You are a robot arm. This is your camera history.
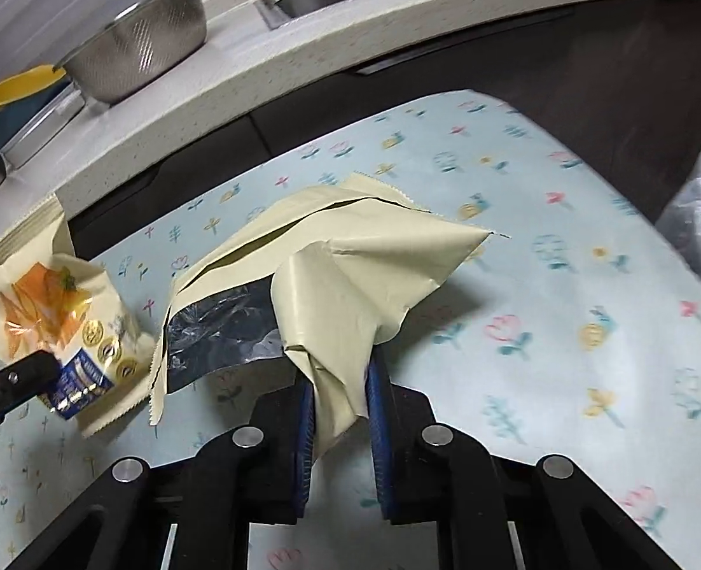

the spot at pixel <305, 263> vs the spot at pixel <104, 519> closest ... the spot at pixel <104, 519>
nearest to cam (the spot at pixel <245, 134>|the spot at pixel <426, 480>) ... the spot at pixel <426, 480>
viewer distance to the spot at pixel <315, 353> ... 105 millimetres
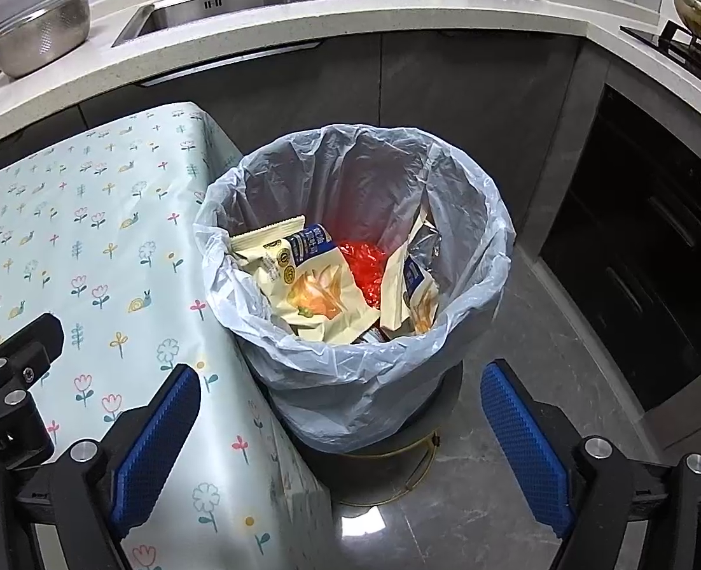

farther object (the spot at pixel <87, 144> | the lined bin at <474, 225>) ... the spot at pixel <87, 144>
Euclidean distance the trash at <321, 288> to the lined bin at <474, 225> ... 154 millimetres
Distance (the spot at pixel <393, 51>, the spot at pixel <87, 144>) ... 510 millimetres
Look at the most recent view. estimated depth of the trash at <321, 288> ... 364 millimetres
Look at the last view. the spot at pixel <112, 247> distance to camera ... 293 millimetres
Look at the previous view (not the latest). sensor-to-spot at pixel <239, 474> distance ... 68 millimetres
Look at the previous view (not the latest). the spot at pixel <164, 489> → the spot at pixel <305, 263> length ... 75 millimetres
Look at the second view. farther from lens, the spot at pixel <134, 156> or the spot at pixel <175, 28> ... the spot at pixel <175, 28>
